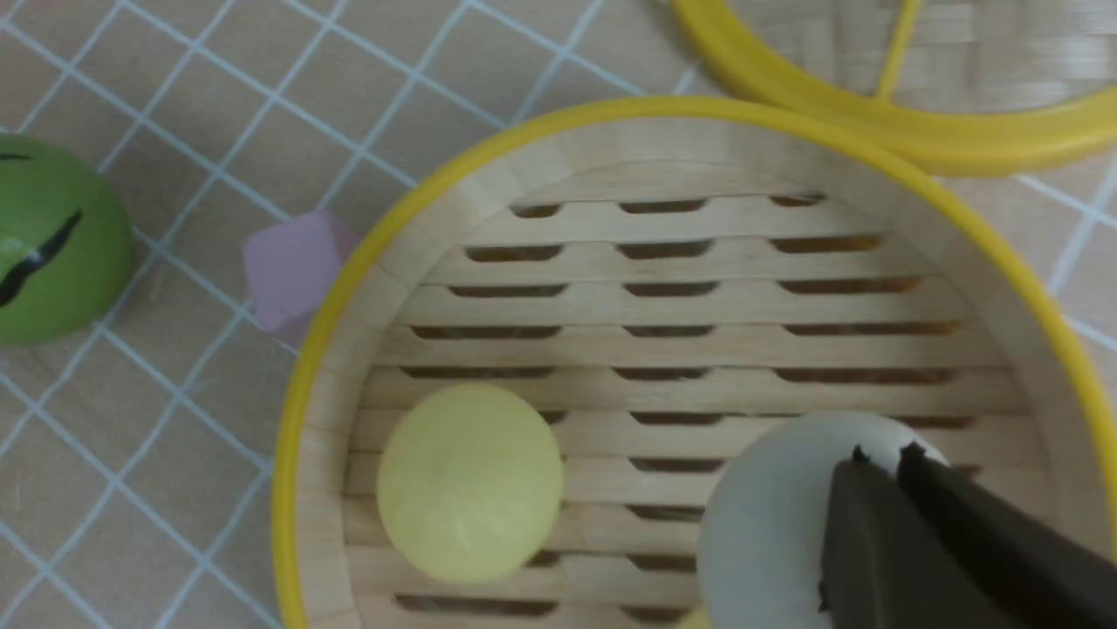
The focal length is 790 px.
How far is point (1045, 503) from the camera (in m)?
0.207
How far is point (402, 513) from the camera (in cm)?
21.3
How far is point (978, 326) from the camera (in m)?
0.223
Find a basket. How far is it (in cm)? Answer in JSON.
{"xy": [676, 263], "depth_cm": 24.6}
